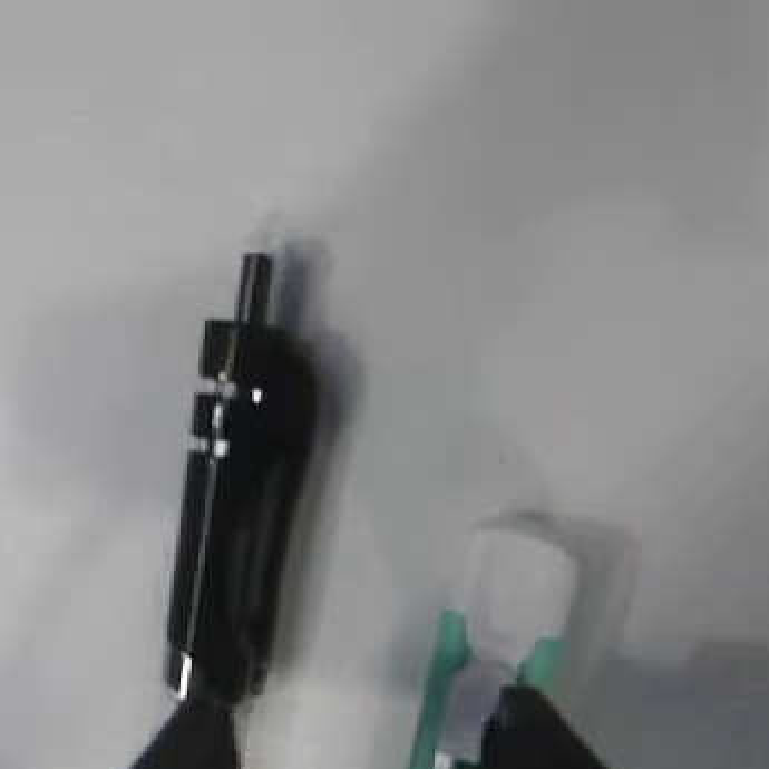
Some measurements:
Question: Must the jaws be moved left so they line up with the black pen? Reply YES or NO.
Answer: YES

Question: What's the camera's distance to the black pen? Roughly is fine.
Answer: 14 cm

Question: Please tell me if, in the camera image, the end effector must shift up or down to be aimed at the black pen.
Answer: up

